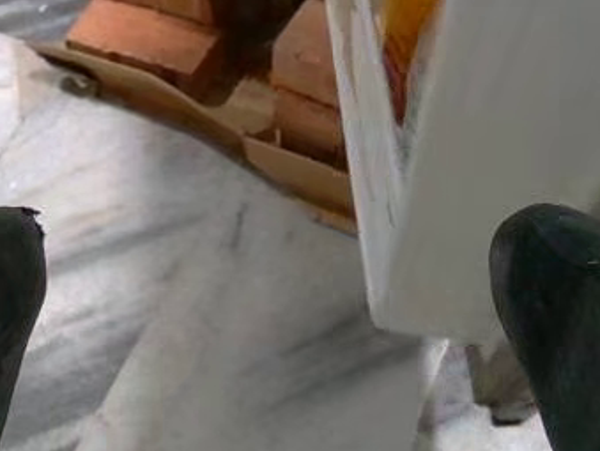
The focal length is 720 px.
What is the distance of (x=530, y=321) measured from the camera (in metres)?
0.094

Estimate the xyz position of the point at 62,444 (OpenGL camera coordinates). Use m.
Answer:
(-0.247, -0.228, -0.736)

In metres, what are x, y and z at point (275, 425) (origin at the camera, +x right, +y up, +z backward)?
(-0.027, -0.204, -0.745)

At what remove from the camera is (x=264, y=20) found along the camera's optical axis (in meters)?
0.974

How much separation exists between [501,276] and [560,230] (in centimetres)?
1.3

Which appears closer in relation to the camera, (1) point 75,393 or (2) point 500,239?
(2) point 500,239

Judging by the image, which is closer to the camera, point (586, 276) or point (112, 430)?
point (586, 276)

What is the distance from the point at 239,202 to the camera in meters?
0.874

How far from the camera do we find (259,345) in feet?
2.588

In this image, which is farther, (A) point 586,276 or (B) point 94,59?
(B) point 94,59

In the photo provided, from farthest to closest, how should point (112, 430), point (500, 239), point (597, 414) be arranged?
point (112, 430), point (500, 239), point (597, 414)

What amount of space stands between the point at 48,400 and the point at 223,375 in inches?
7.51

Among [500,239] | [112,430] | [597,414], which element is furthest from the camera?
[112,430]

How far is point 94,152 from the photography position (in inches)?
35.91

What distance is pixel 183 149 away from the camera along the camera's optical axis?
91.3 centimetres

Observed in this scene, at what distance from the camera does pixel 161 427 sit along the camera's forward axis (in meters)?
0.746

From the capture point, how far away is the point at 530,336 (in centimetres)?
9.5

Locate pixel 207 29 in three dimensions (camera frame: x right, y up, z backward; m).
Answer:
(-0.119, 0.251, -0.917)

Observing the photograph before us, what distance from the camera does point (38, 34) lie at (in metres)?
1.017

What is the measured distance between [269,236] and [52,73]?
403mm

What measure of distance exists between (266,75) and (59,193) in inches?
12.08

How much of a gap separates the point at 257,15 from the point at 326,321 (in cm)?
42.8

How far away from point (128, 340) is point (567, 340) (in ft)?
2.464
